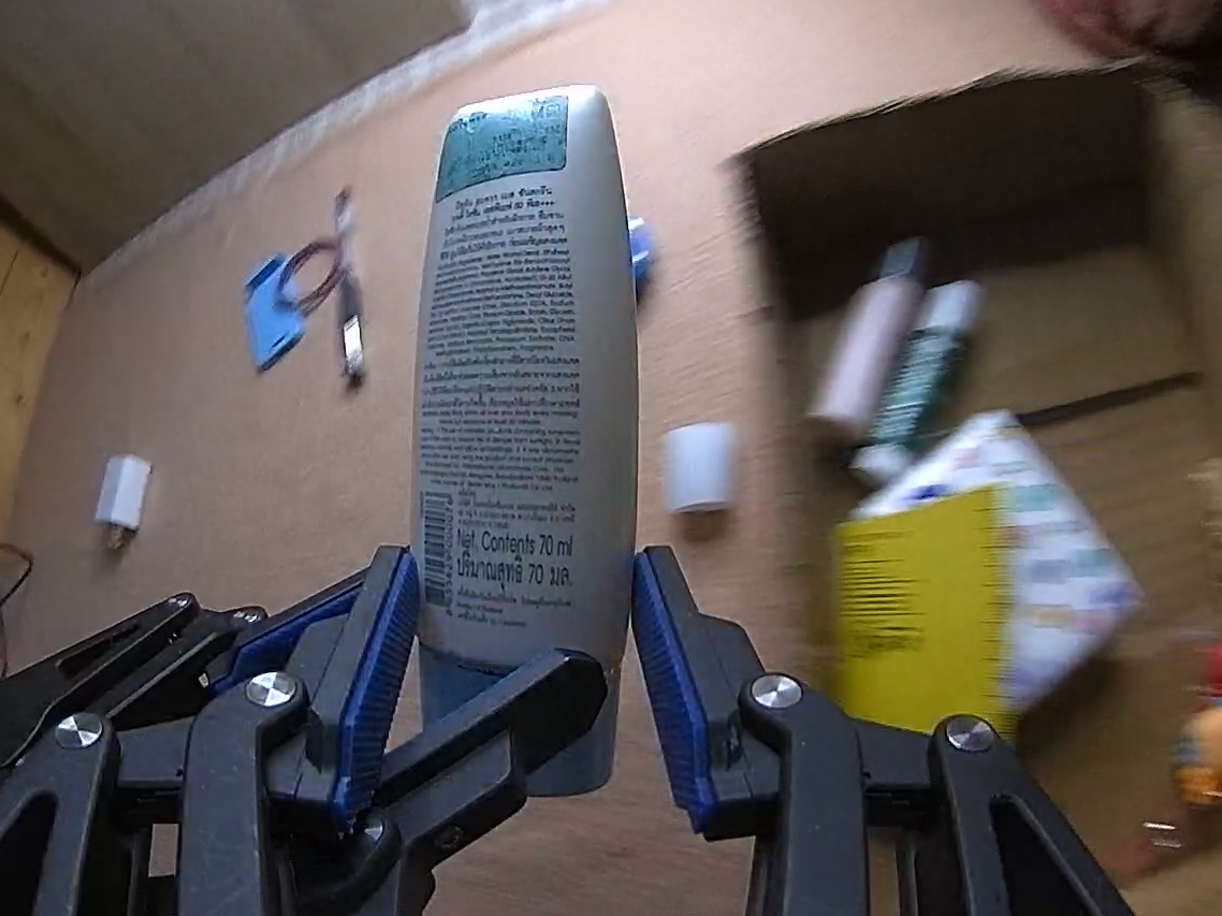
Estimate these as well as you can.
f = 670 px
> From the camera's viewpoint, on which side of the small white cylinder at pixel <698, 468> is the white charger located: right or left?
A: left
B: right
A
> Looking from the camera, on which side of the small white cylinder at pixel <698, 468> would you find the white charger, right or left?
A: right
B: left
B
